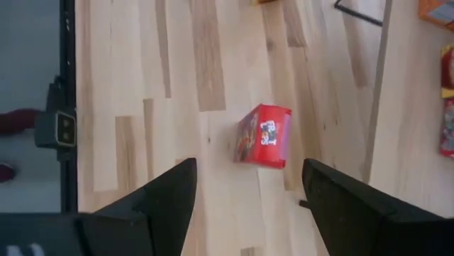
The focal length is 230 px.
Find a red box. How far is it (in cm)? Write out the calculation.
Position in the image: (264, 127)
Endpoints: (259, 164), (267, 105)
Size in the image = √((267 - 259)² + (164 - 105)²) = 60 px
Actual size ≈ 6.9 cm
Depth = focal length · actual size / size in the image = 230 · 6.9 / 60 = 26.4 cm
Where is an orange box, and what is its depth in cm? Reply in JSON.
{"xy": [442, 17], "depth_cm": 30.0}
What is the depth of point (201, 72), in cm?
38.5
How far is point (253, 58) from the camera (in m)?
0.41
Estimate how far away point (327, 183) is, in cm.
8.4
